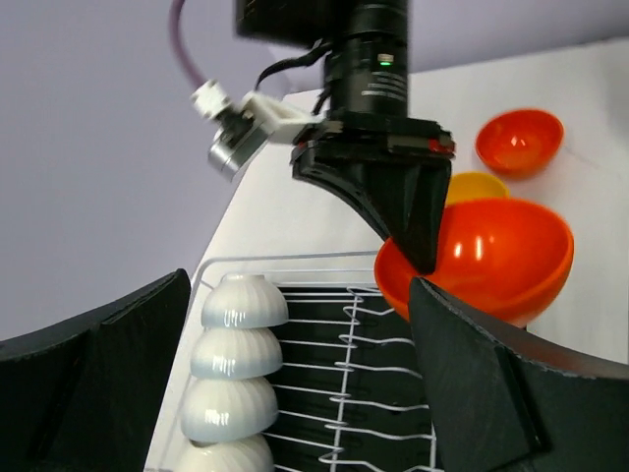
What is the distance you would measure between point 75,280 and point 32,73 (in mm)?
306

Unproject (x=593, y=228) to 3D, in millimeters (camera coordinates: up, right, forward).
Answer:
(13, 355, 483)

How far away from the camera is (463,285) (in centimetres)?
26.2

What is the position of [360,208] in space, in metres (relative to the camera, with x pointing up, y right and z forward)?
(0.021, 0.034, 0.279)

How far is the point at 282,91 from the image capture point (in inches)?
38.83

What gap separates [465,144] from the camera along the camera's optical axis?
25.33 inches

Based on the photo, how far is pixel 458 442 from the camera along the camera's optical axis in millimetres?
97

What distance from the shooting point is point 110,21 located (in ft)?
2.020

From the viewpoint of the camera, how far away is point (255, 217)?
793 millimetres

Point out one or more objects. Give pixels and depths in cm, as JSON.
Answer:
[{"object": "held bowl", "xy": [482, 256], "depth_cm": 26.3}]

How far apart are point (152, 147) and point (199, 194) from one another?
132mm

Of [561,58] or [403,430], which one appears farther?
[561,58]

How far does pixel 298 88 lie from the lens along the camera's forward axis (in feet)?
3.284

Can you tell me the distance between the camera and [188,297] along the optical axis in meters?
0.151

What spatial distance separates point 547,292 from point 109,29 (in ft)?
2.350

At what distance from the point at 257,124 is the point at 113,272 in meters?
0.526

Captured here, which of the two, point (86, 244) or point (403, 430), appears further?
point (86, 244)
